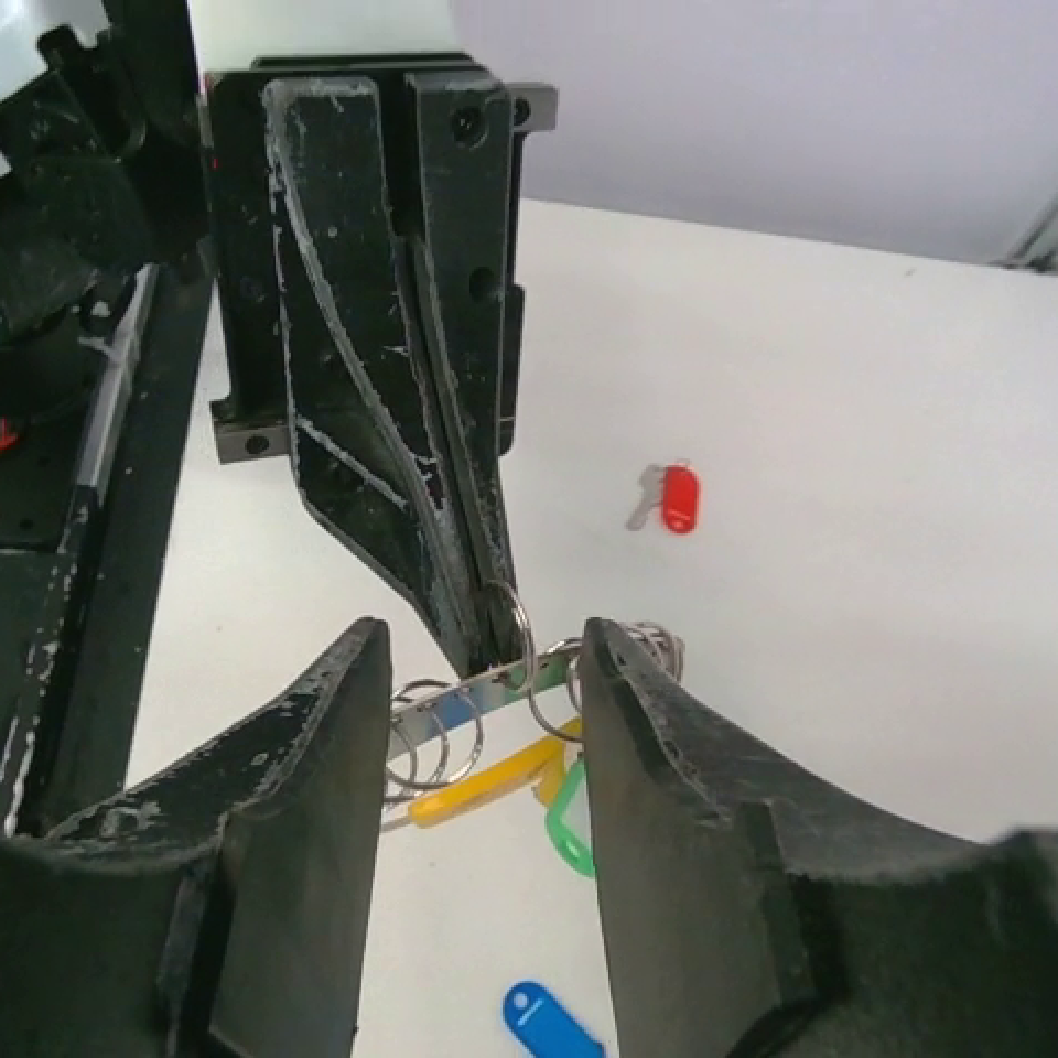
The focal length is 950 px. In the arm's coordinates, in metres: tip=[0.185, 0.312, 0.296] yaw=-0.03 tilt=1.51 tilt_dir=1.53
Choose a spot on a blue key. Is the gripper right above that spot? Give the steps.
Blue key: pixel (530, 1003)
Where the gripper would land: (370, 979)
Error right in the picture ≈ 0.066 m
Error up in the picture ≈ -0.008 m
Picture right, in the arm's axes = (cos(yaw), sin(yaw)) = (cos(-0.03), sin(-0.03)) = (1.000, -0.030)
Picture up, in the arm's axes = (-sin(yaw), cos(yaw)) = (0.030, 1.000)
Move = error right * picture right + error up * picture up = 0.066 * (1.000, -0.030) + (-0.008) * (0.030, 1.000) = (0.066, -0.010) m
New position = tip + move = (0.185, 0.312) + (0.066, -0.010) = (0.251, 0.302) m
Length of the move = sqrt(0.066^2 + (-0.010)^2) = 0.067 m
Lined up (within 0.02 m)? 0.067 >= 0.02, so no
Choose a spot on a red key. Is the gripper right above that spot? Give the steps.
Red key: pixel (677, 479)
Where the gripper would land: (370, 979)
Error right in the picture ≈ 0.164 m
Error up in the picture ≈ 0.278 m
Picture right, in the arm's axes = (cos(yaw), sin(yaw)) = (cos(-0.03), sin(-0.03)) = (1.000, -0.030)
Picture up, in the arm's axes = (-sin(yaw), cos(yaw)) = (0.030, 1.000)
Move = error right * picture right + error up * picture up = 0.164 * (1.000, -0.030) + 0.278 * (0.030, 1.000) = (0.172, 0.273) m
New position = tip + move = (0.185, 0.312) + (0.172, 0.273) = (0.357, 0.585) m
Length of the move = sqrt(0.172^2 + 0.273^2) = 0.323 m
Lined up (within 0.02 m)? 0.323 >= 0.02, so no
